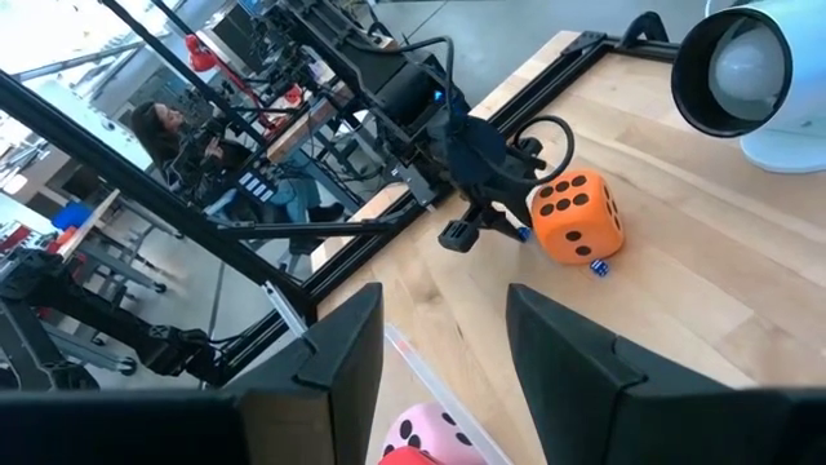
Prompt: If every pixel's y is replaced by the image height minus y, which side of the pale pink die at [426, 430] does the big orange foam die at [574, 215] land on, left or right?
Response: right

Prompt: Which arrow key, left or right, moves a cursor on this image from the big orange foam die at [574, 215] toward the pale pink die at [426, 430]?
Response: left

